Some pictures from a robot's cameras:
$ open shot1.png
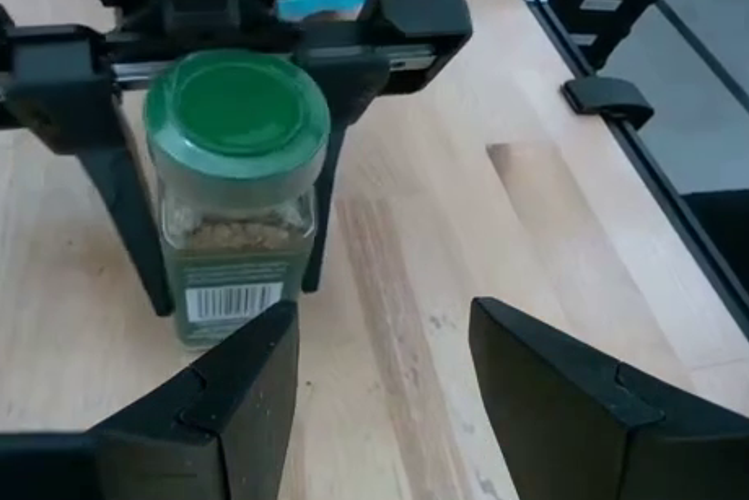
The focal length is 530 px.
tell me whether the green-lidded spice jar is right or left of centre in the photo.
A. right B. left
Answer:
B.
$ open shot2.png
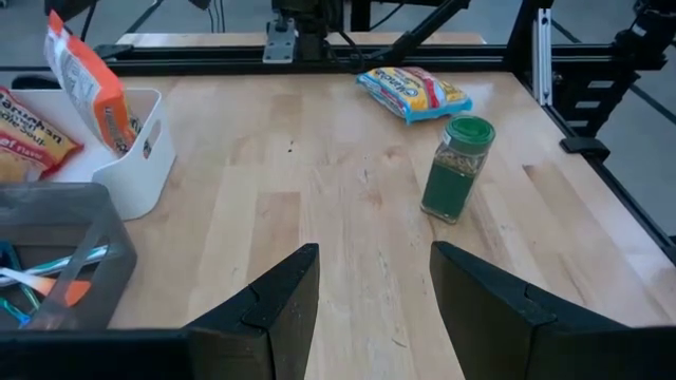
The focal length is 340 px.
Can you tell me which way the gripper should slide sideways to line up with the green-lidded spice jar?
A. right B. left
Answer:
A.
